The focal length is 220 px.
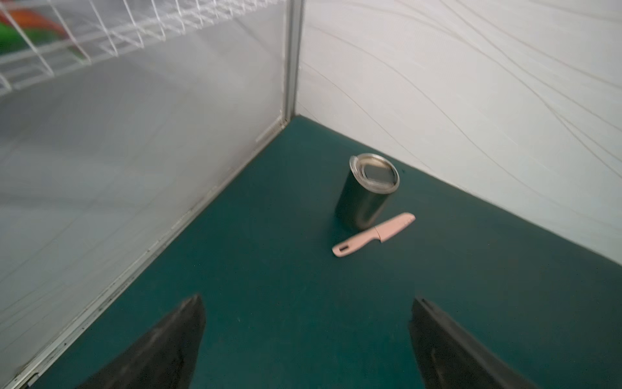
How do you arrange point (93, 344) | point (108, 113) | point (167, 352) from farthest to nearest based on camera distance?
1. point (93, 344)
2. point (108, 113)
3. point (167, 352)

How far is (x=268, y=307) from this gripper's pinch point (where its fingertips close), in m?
0.265

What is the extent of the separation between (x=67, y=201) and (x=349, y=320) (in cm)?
38.2

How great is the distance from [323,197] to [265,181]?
0.128 m

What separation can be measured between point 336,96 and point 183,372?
1.775 feet

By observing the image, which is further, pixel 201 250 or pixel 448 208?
pixel 448 208

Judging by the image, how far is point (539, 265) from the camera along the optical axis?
1.391 feet

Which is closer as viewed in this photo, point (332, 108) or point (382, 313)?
point (382, 313)

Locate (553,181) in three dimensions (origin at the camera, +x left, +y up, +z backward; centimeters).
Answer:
(-47.1, 1.5, -41.6)

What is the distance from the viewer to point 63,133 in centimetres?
21.1

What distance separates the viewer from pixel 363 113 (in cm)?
52.1

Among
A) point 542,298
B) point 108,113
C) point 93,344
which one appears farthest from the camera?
point 542,298

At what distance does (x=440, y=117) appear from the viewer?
17.36 inches

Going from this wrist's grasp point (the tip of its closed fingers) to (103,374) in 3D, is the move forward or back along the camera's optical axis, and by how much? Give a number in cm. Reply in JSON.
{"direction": "back", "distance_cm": 4.0}

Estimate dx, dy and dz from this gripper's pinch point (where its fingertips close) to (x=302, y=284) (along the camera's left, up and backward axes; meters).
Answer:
(0.009, -0.092, -0.256)

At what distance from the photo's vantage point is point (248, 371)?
28.2 centimetres

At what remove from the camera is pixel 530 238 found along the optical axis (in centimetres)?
45.9

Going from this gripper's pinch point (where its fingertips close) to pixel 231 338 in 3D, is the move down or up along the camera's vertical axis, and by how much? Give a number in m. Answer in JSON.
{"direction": "down", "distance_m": 0.141}

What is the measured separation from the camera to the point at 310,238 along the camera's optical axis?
39.9 cm

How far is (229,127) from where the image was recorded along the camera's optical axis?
1.408 ft

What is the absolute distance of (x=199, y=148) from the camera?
1.245 ft

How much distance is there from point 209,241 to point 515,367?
0.505m

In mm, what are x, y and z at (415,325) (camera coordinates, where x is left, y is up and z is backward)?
(-47, -55, -95)

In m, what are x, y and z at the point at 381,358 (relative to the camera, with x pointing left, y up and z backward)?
(-0.103, -0.221, -0.306)

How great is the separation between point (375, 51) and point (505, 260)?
45.7 centimetres

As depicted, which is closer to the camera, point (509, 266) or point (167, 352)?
point (167, 352)

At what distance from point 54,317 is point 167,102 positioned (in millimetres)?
293
